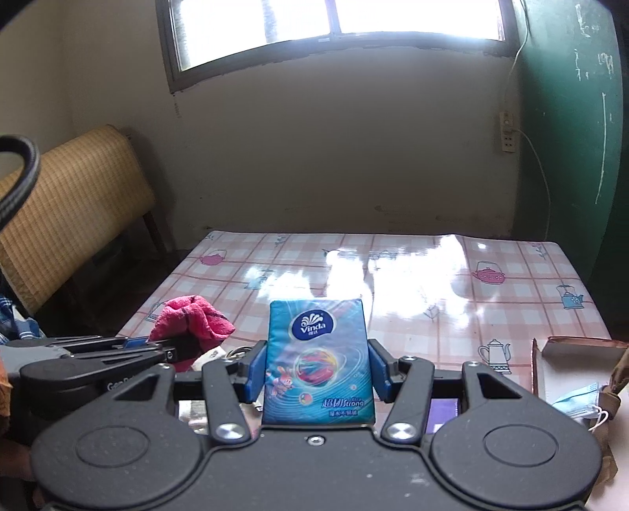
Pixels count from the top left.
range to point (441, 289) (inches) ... 18
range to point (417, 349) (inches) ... 15
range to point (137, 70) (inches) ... 34
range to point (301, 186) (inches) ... 45
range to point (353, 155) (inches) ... 41
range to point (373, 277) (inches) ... 20
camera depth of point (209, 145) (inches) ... 42
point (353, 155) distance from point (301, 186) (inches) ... 10
